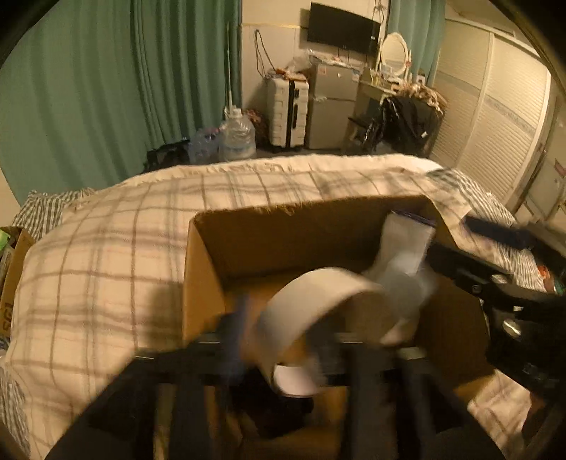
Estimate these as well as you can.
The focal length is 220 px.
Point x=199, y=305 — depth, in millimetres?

Roughly 135 mm from the viewpoint.

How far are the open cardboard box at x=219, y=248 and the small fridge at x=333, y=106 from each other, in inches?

Roughly 71.8 in in a straight line.

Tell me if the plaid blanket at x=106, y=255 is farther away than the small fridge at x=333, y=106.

no

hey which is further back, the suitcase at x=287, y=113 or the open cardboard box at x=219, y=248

the suitcase

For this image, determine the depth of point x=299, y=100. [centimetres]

Maybe 140.0 cm.

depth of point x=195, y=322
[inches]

I'd say 4.8 in.

